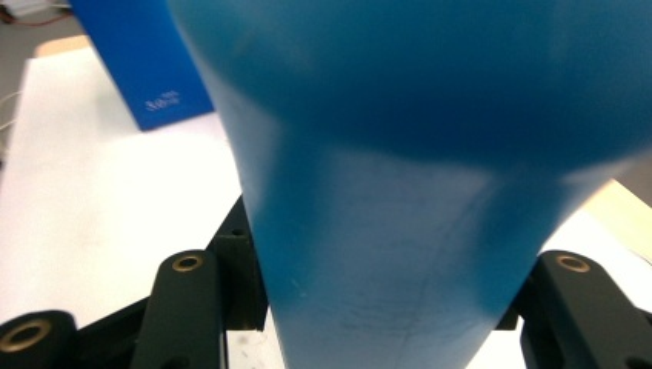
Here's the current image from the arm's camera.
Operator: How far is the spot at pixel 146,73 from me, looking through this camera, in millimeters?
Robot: Looking through the camera, the spot at pixel 146,73 is about 330 mm away.
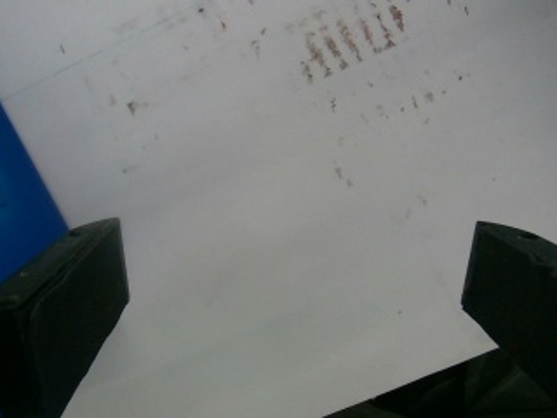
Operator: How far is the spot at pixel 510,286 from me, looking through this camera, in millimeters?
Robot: Looking through the camera, the spot at pixel 510,286 is about 80 mm away.
